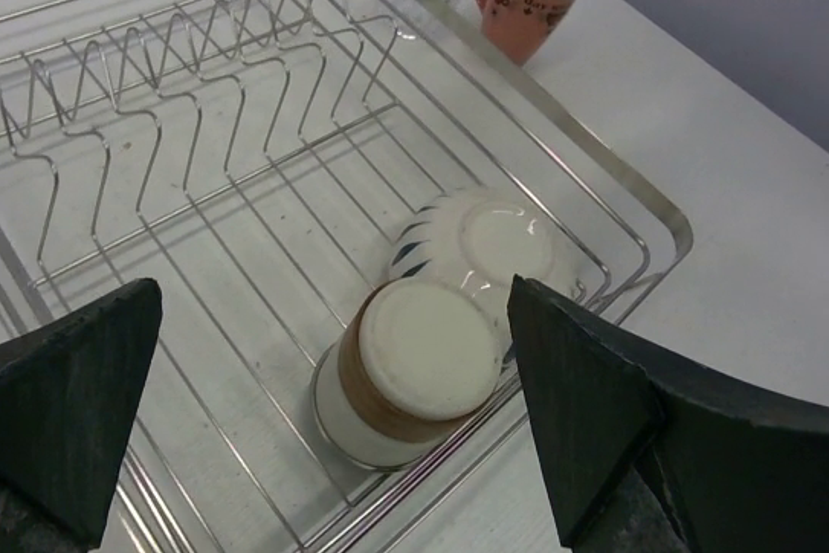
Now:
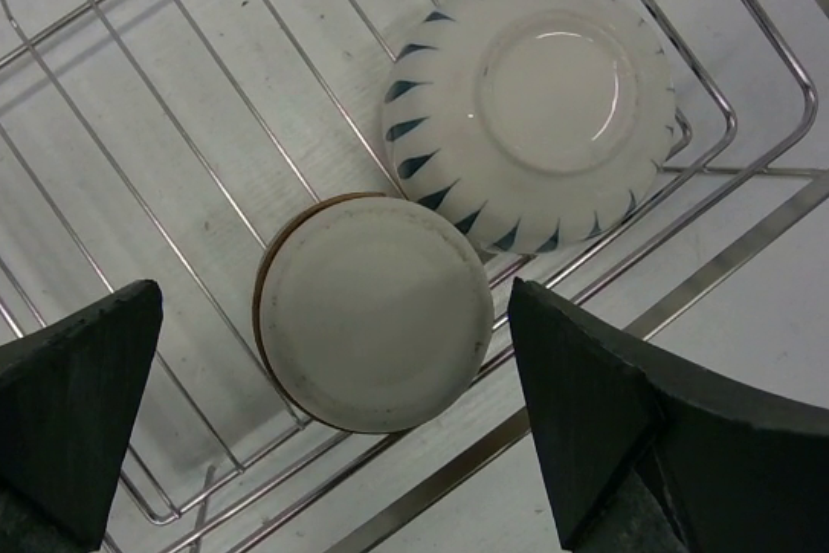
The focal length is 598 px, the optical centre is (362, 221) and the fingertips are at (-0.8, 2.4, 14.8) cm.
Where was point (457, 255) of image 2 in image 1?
[473, 308]
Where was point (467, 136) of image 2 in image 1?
[459, 266]
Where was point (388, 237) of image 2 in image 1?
[435, 294]
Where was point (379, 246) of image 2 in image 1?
[431, 299]
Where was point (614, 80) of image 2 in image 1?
[538, 230]
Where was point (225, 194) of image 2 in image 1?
[286, 332]
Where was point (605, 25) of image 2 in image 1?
[526, 207]
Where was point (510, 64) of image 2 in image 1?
[477, 226]
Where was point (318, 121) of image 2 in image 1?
[348, 284]
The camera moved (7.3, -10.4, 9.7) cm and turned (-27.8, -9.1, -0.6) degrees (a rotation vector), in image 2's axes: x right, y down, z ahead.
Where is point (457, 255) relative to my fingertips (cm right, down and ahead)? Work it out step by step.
Same point in image 1: (473, 308)
Lens distortion: small
Without the rotation = (473, 308) rotated by (27.8, 9.1, 0.6) degrees = (586, 7)
Parallax in y = 7 - 255 = -248 px
Pixels from centre = 7 - 221 = -214 px
Depth = (focal length * move down - pixels from centre * move ahead) / parallax = (598 * (-10.4) - (-214) * 9.7) / (-248) = (-6219.2 - (-2075.8)) / (-248) = -4143.4 / (-248) = 16.7 cm
Right of the camera = (x - centre x) * depth / focal length = (457 - 362) * 16.7 / 598 = 2.7 cm
Down from the camera = (y - centre y) * depth / focal length = (255 - 221) * 16.7 / 598 = 0.9 cm
Offset = (right, down, depth) - fingertips = (2.7, 0.9, 16.7) - (-0.8, 2.4, 14.8) = (3.5, -1.5, 1.9) cm
Between the fingers? no
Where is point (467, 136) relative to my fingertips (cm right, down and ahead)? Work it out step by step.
Same point in image 1: (459, 266)
Lens distortion: small
Without the rotation = (459, 266) rotated by (27.8, 9.1, 0.6) degrees = (576, -43)
Parallax in y = -43 - 136 = -179 px
Pixels from centre = -43 - 221 = -264 px
Depth = (focal length * move down - pixels from centre * move ahead) / parallax = (598 * (-10.4) - (-264) * 9.7) / (-179) = (-6219.2 - (-2560.8)) / (-179) = -3658.4 / (-179) = 20.4 cm
Right of the camera = (x - centre x) * depth / focal length = (467 - 362) * 20.4 / 598 = 3.6 cm
Down from the camera = (y - centre y) * depth / focal length = (136 - 221) * 20.4 / 598 = -2.9 cm
Offset = (right, down, depth) - fingertips = (3.6, -2.9, 20.4) - (-0.8, 2.4, 14.8) = (4.4, -5.3, 5.6) cm
Between the fingers? no
